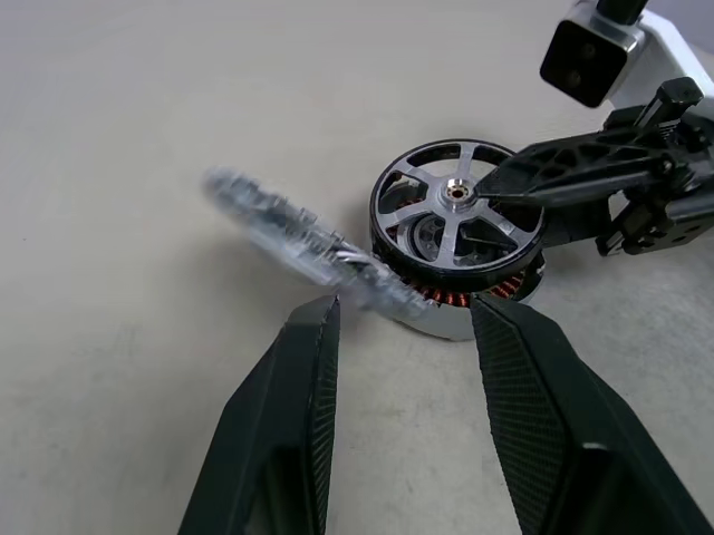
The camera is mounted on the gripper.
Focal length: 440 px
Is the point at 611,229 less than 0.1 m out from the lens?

No

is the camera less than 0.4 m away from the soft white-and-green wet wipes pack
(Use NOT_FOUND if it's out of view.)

NOT_FOUND

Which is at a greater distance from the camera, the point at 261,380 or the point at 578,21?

point at 578,21

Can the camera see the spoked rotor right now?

Yes

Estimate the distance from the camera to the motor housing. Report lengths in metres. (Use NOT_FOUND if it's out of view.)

0.181

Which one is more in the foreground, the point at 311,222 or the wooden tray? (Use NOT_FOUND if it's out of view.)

NOT_FOUND

